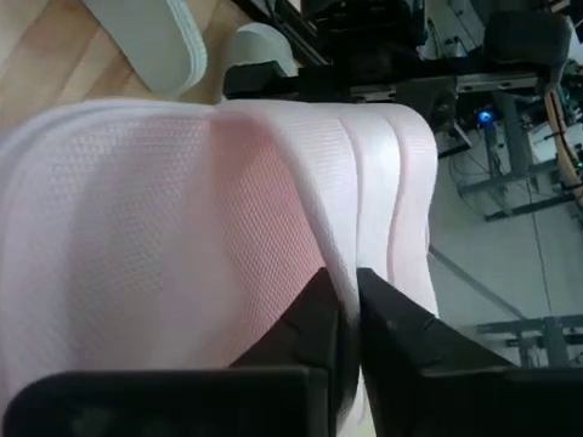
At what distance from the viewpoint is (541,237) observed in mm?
4514

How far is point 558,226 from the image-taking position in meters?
4.800

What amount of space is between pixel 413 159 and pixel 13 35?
36.3 cm

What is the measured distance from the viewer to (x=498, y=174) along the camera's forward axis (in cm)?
326.5

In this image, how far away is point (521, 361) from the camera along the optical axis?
2.703 metres

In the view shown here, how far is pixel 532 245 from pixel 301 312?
5148 millimetres

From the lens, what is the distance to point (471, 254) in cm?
311.8

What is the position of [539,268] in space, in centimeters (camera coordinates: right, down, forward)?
(284.1, 57.6, 433.9)

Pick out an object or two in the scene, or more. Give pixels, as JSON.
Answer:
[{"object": "pink strap", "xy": [235, 219]}]

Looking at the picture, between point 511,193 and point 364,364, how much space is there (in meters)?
3.916

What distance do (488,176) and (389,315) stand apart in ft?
12.239

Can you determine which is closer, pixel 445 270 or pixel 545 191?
pixel 445 270

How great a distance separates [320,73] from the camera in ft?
0.730

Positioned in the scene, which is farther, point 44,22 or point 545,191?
point 545,191

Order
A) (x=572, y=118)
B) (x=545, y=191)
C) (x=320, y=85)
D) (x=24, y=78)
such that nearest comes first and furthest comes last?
(x=320, y=85)
(x=24, y=78)
(x=572, y=118)
(x=545, y=191)

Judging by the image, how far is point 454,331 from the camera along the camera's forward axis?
67mm

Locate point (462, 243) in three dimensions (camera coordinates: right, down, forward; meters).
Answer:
(1.346, 0.195, 3.040)

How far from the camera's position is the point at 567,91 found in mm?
3201
